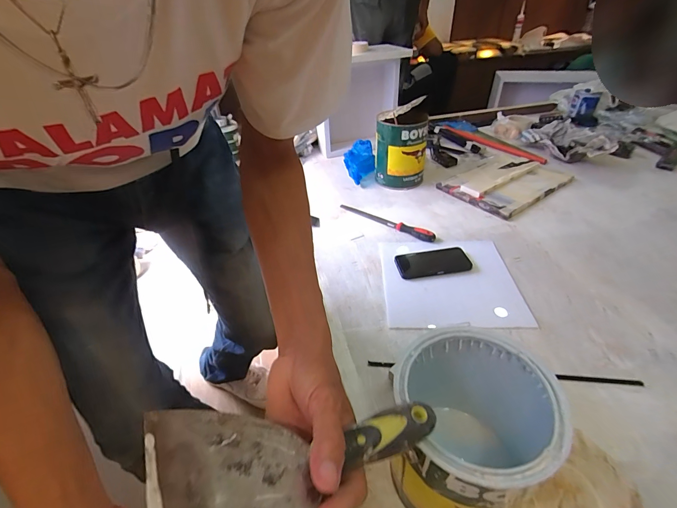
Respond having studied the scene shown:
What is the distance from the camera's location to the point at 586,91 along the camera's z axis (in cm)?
159.5

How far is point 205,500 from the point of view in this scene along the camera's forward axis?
20.0 cm

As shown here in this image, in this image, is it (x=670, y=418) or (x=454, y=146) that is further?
(x=454, y=146)

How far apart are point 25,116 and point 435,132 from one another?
145.3 cm

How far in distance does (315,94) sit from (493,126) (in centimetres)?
138.1

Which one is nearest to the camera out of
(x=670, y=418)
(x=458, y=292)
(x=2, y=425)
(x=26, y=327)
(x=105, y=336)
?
(x=2, y=425)

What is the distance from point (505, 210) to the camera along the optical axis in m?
0.954

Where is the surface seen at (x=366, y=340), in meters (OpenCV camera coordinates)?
(0.055, 0.168, 0.644)

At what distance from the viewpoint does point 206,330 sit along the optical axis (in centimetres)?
92.3

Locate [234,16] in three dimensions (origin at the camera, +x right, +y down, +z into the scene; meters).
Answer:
(-0.075, -0.172, 0.247)

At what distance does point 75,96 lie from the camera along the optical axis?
8.96 inches

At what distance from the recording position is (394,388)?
13.59 inches

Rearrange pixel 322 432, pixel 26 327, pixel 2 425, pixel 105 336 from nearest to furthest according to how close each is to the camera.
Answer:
pixel 322 432 → pixel 2 425 → pixel 26 327 → pixel 105 336

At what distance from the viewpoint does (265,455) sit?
0.745ft

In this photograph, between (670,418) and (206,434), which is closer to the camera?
(206,434)

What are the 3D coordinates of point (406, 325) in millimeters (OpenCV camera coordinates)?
(136, 142, 662)

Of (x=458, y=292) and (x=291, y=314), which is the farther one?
(x=458, y=292)

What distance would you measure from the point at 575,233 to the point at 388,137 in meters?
0.588

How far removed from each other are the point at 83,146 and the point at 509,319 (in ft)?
2.279

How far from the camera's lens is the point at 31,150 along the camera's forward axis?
0.846 ft

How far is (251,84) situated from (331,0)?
9.7 cm

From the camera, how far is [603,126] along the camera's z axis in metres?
1.531

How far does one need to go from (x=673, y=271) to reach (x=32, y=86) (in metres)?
1.116
